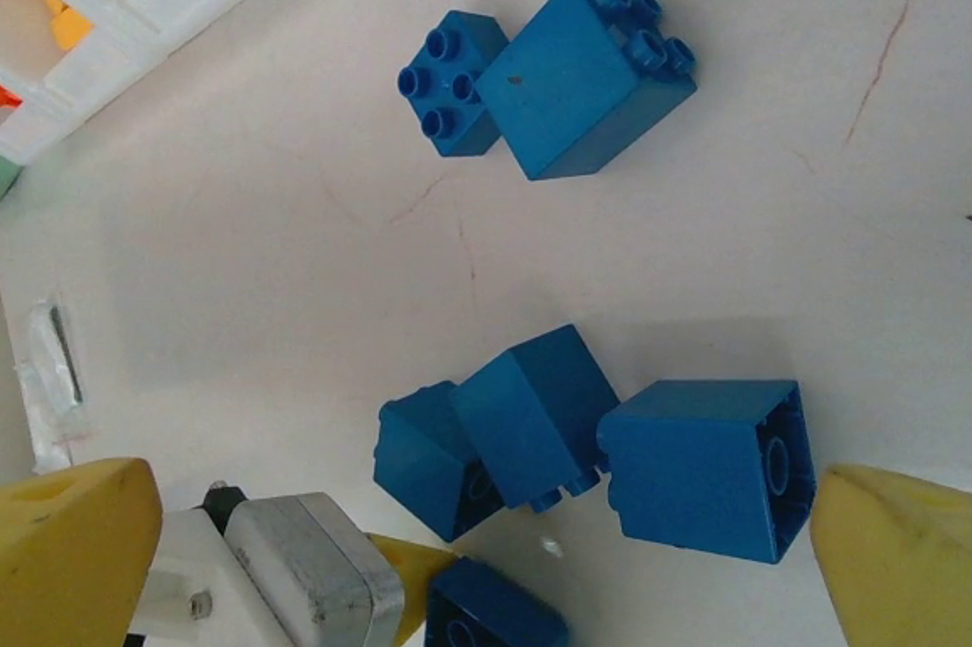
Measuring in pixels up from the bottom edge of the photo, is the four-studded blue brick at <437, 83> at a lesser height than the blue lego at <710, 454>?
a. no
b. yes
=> a
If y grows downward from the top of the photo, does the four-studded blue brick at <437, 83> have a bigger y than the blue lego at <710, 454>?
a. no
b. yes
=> a
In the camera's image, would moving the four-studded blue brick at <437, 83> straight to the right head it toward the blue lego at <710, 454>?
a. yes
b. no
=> a
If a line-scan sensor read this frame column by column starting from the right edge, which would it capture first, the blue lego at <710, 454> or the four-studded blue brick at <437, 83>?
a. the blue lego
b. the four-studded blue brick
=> a
